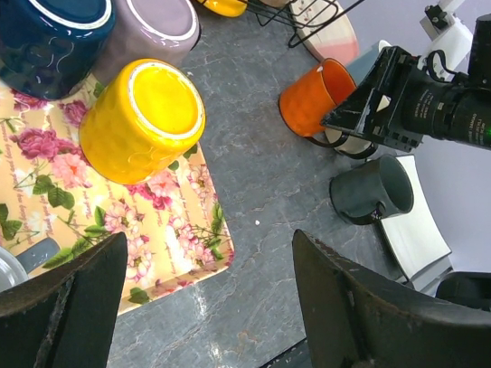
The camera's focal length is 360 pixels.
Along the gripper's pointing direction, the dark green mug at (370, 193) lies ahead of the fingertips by 0.235 meters.
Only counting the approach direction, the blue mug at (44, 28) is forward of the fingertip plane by 0.166 meters.
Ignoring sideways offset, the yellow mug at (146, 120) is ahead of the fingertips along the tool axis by 0.134 meters.
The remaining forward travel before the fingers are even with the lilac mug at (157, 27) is 0.223 meters.
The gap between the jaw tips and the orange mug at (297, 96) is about 0.406 meters.
